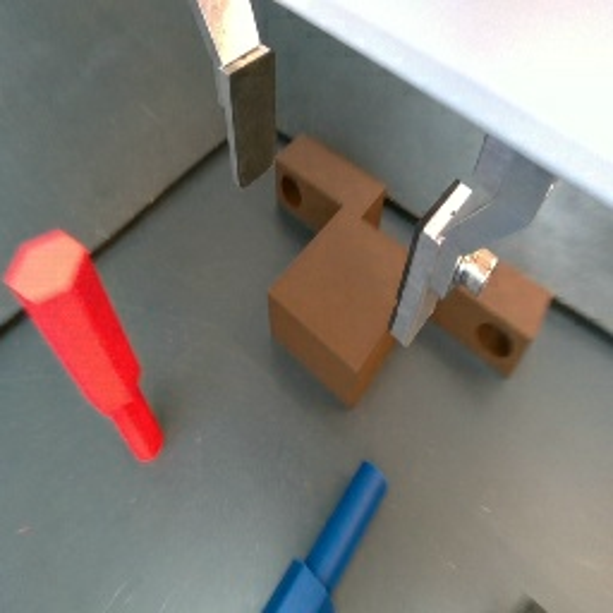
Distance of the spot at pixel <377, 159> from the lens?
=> 28.3 cm
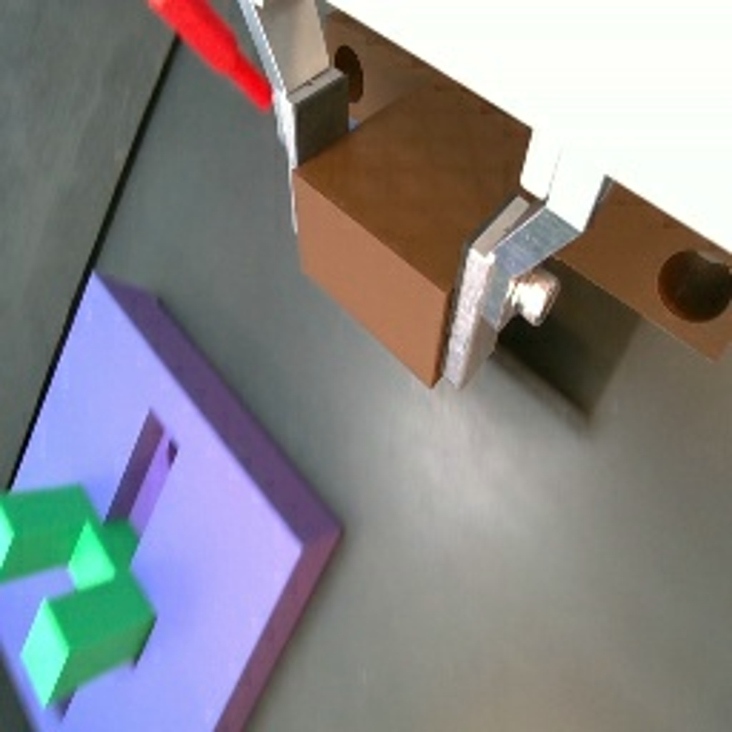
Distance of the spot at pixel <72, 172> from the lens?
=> 38.7 cm
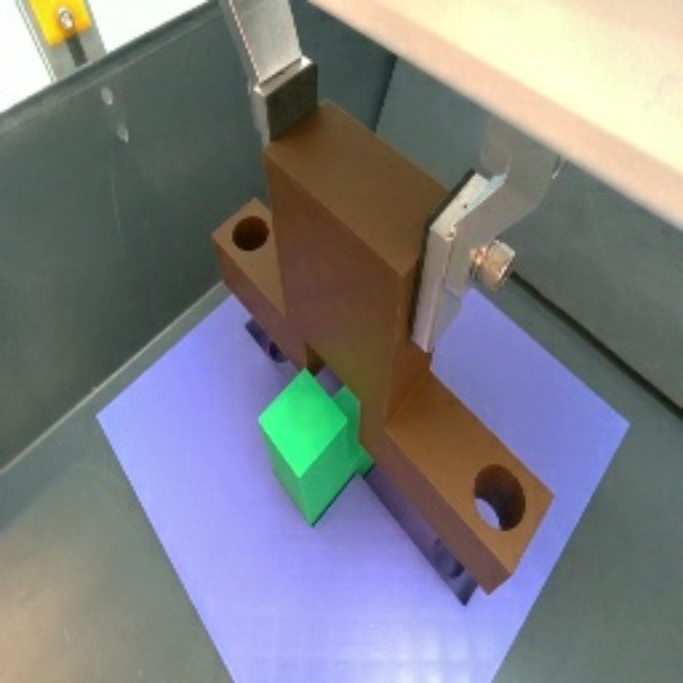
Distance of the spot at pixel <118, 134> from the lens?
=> 28.1 cm
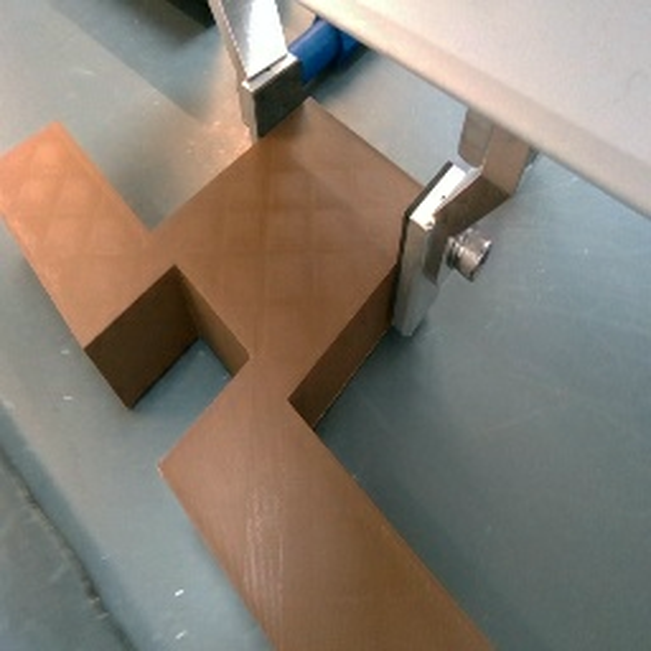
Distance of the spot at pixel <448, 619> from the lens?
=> 8.1 cm
